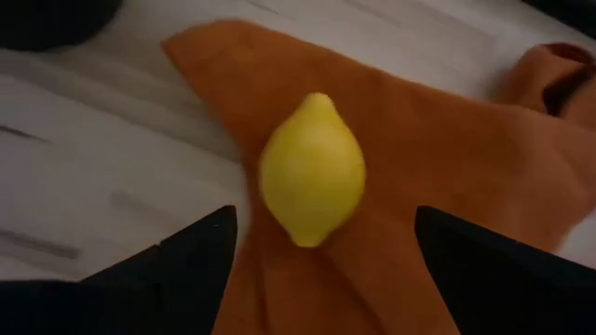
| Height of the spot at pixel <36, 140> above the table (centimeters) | 0.0 |
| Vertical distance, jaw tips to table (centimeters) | 4.3 |
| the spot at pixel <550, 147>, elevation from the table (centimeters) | 5.0 |
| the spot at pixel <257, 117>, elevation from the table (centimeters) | 1.9 |
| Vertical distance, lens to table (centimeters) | 14.9 |
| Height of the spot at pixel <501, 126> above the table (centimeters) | 5.0 |
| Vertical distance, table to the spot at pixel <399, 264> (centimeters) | 2.8 |
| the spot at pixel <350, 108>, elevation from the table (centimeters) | 2.2 |
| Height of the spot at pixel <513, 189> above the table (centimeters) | 4.8 |
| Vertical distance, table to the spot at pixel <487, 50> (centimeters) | 0.0 |
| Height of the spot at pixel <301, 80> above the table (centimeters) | 2.2 |
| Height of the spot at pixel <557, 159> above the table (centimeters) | 4.8 |
